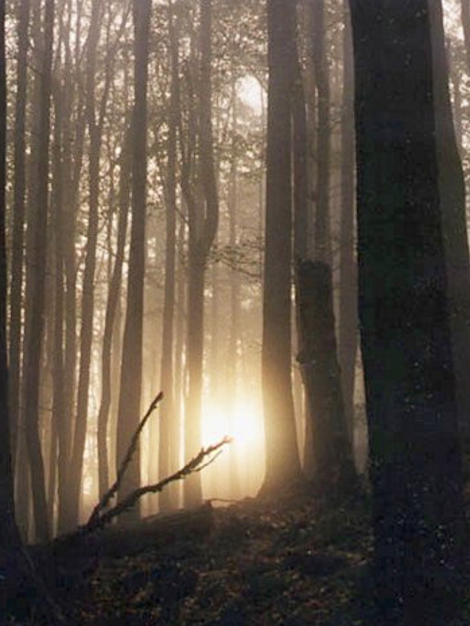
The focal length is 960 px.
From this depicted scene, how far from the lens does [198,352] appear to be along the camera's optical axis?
2353 centimetres

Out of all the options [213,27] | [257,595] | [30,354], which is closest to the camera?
[257,595]

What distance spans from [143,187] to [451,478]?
13.0m

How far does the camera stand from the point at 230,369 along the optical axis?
1430 inches

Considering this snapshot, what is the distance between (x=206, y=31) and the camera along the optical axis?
77.5ft

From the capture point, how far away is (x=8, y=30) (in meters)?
22.8

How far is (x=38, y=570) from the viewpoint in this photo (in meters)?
8.57

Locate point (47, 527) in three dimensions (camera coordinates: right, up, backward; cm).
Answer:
(-362, -414, -1856)

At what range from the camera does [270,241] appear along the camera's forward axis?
49.0 feet

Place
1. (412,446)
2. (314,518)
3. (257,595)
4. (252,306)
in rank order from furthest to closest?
(252,306)
(314,518)
(257,595)
(412,446)

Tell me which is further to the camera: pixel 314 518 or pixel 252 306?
pixel 252 306

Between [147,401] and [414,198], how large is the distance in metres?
35.2

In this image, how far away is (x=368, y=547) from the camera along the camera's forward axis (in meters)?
8.66

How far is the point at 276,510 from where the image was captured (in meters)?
11.0

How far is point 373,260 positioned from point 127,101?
21.1m

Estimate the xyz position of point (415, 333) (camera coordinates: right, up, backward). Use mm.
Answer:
(1279, -143, -6855)

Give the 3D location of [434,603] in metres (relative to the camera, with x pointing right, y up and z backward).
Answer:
(1.37, -2.00, -6.69)

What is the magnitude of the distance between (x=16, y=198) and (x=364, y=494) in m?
11.1

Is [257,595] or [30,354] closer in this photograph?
[257,595]

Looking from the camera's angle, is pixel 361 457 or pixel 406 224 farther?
pixel 361 457

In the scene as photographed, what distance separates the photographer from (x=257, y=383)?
39777 millimetres

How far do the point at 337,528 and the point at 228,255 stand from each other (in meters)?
11.8

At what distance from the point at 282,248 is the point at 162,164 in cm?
1164
